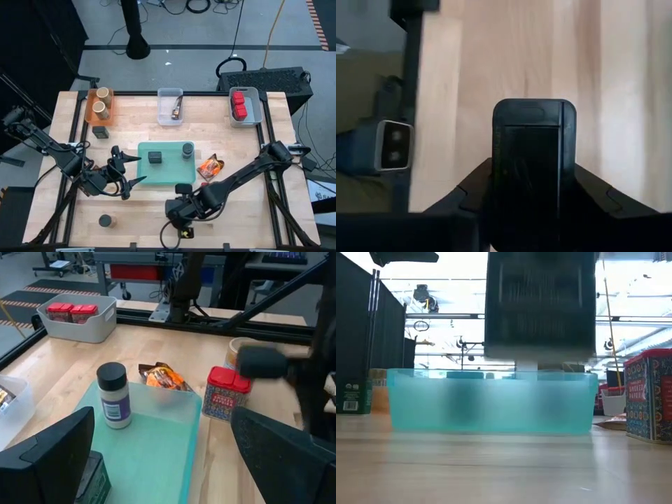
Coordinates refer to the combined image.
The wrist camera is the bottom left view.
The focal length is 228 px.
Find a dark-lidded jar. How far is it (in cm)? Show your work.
Location: (114, 395)
Edge pixels: (100, 398), (129, 392)
Size in pixels = √((129 - 100)² + (398 - 392)²) = 30 px
Actual size ≈ 4.5 cm
Depth = focal length × actual size / size in pixels = 228 × 4.5 / 30 = 34.2 cm
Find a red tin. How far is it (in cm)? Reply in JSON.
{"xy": [224, 394], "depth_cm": 36.3}
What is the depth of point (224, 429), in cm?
38.5
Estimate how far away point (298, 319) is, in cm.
66.8
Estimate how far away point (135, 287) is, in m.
3.243
